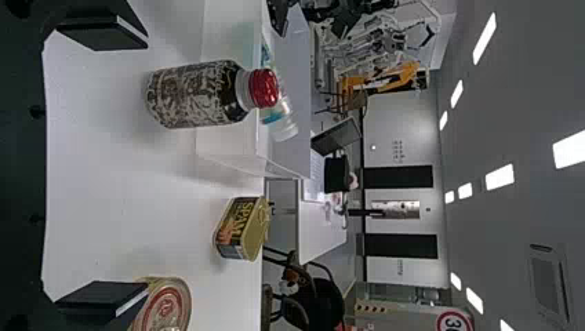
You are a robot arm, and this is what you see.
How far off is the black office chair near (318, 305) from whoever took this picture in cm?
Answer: 163.9 centimeters
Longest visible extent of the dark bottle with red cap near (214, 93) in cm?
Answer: 13.7 centimeters
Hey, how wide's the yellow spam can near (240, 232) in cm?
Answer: 7.2 centimeters
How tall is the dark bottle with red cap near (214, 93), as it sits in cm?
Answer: 12.9 centimeters
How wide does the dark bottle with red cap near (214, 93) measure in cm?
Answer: 6.1 centimeters
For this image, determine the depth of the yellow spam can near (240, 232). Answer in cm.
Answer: 42.2 centimeters
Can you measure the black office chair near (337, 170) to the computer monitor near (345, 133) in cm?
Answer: 33.1 centimeters
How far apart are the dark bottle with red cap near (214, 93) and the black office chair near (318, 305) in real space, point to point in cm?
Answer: 160.5 centimeters
